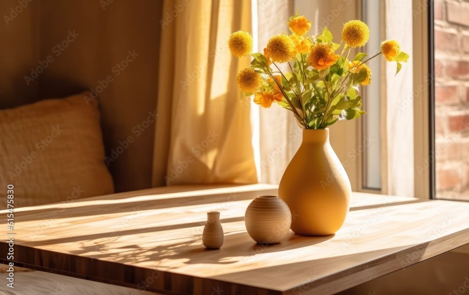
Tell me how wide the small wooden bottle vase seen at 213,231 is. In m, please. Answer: To fit around the small wooden bottle vase seen at 213,231, the fingers should spread 0.04 m.
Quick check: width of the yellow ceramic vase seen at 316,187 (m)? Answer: The yellow ceramic vase seen at 316,187 is roughly 0.15 m across.
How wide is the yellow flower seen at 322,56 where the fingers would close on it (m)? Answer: Measured across, the yellow flower seen at 322,56 comes to 0.06 m.
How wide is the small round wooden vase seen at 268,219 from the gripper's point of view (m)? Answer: The small round wooden vase seen at 268,219 is approximately 0.09 m in width.
